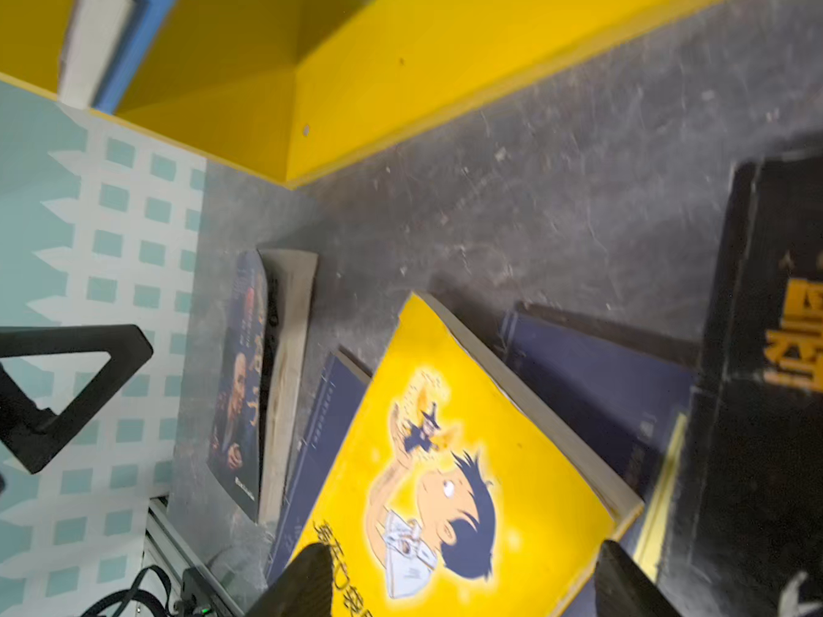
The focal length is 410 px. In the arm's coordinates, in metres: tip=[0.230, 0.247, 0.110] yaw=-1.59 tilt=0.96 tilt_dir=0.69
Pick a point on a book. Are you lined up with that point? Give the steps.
Book: at (471, 504)
Going straight down, the gripper lands at: (577, 526)
Gap right in the picture ≈ -0.053 m
Gap up in the picture ≈ 0.000 m
Picture right, in the arm's axes = (cos(yaw), sin(yaw)) = (cos(-1.59), sin(-1.59)) = (-0.019, -1.000)
Picture up, in the arm's axes = (-sin(yaw), cos(yaw)) = (1.000, -0.019)
Move = gap right * picture right + gap up * picture up = -0.053 * (-0.019, -1.000) + 0.000 * (1.000, -0.019) = (0.001, 0.053) m
Goal = tip + move = (0.230, 0.247) + (0.001, 0.053) = (0.231, 0.300) m
Distance to move = sqrt(0.001^2 + 0.053^2) = 0.053 m
Lined up (within 0.02 m)? 0.053 >= 0.02, so no
